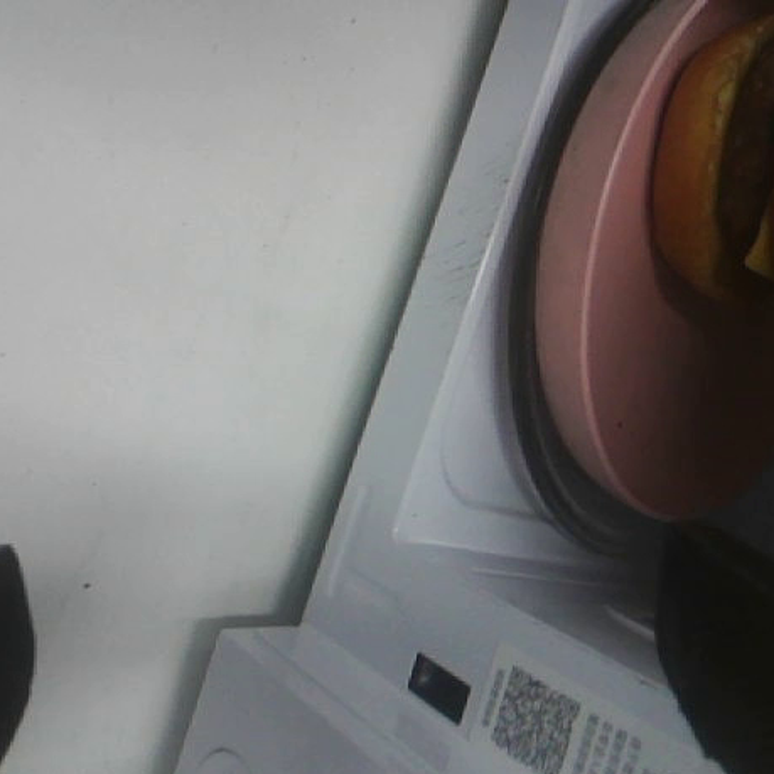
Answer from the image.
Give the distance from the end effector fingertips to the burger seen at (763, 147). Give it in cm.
24.4 centimeters
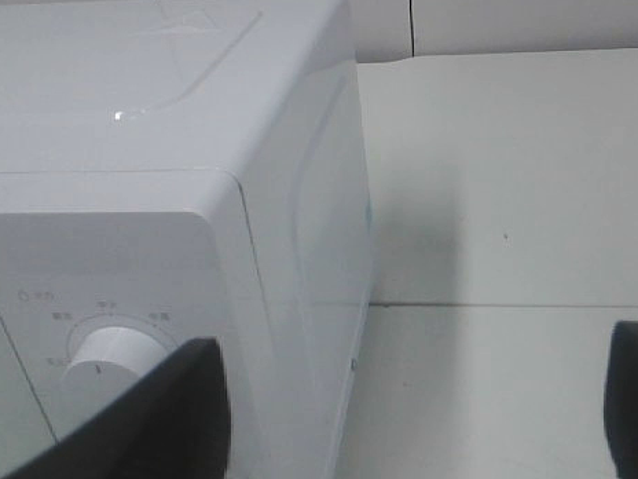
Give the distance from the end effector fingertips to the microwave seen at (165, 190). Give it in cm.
14.0 centimeters
